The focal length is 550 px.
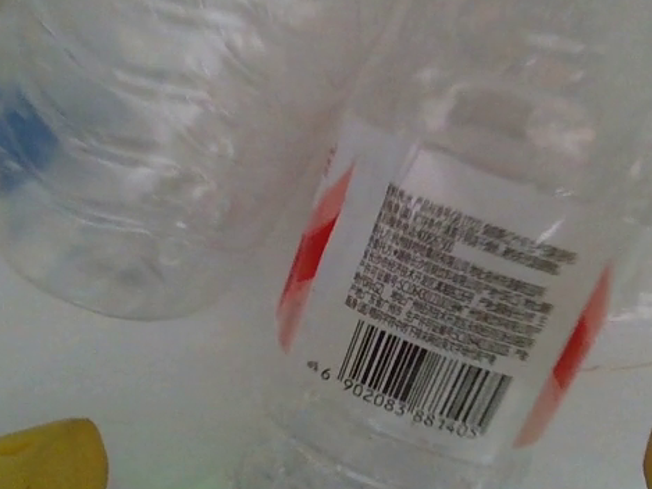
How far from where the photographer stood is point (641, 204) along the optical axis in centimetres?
12.7

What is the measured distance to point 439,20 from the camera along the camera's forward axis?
11.6cm

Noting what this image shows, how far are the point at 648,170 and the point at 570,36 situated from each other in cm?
3.8

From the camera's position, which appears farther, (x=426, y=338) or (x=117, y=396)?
(x=117, y=396)

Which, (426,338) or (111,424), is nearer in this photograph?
(426,338)

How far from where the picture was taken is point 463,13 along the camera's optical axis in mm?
113

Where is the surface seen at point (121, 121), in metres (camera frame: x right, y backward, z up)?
(-0.056, -0.154, 0.034)

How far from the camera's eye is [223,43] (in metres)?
0.143

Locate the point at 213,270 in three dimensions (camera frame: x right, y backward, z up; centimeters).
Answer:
(-3.3, -16.6, -0.8)

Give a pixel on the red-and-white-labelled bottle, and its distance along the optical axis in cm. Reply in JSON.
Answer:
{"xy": [460, 285], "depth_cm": 8.6}

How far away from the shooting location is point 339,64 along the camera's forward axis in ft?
0.455

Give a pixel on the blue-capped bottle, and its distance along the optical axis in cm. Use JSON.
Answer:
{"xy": [127, 146], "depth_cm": 15.6}

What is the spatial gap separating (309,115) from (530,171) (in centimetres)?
7.2

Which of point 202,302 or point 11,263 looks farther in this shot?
point 11,263

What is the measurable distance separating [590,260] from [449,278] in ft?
0.071

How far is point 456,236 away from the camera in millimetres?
84

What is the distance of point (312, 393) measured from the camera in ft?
0.334

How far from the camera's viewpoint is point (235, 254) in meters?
0.163
